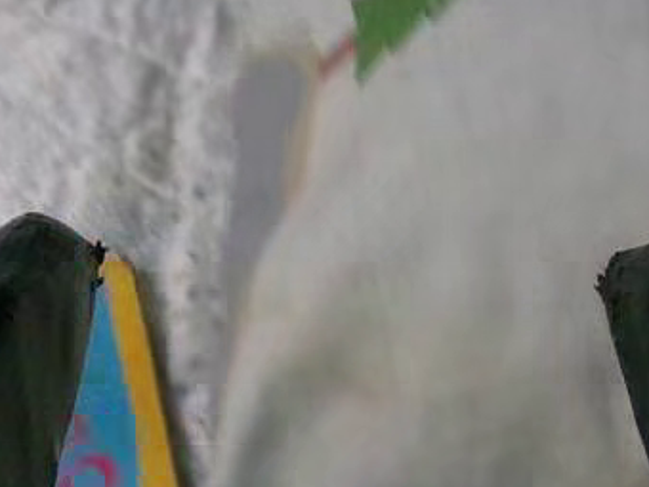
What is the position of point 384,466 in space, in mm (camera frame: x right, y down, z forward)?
(13, 49, 175)

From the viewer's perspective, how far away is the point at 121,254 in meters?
0.41

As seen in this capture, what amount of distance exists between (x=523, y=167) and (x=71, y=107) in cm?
43.0

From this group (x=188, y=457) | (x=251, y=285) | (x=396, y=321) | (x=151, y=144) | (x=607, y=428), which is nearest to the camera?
(x=607, y=428)

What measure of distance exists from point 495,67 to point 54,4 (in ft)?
1.93

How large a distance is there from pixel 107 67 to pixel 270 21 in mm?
308

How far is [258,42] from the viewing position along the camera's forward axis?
0.31m

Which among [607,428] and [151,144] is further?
[151,144]

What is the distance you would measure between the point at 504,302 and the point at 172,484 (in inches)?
7.05

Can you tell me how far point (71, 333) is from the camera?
93 millimetres

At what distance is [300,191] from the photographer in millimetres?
218

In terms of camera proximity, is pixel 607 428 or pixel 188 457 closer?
pixel 607 428

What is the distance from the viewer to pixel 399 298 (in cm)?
18.1

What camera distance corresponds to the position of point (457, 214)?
18.2 cm

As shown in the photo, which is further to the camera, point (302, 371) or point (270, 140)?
point (270, 140)

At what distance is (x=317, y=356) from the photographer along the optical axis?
7.38 inches

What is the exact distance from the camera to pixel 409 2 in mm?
231

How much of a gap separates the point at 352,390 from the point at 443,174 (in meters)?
0.06

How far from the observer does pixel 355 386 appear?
7.13 inches

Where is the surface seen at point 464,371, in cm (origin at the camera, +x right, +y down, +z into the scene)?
(3.0, 2.7, 17.0)

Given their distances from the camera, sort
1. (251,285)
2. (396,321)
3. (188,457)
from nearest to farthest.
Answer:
(396,321)
(251,285)
(188,457)

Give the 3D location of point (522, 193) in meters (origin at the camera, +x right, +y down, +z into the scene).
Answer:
(0.044, -0.011, 0.176)

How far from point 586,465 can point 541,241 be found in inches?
1.81
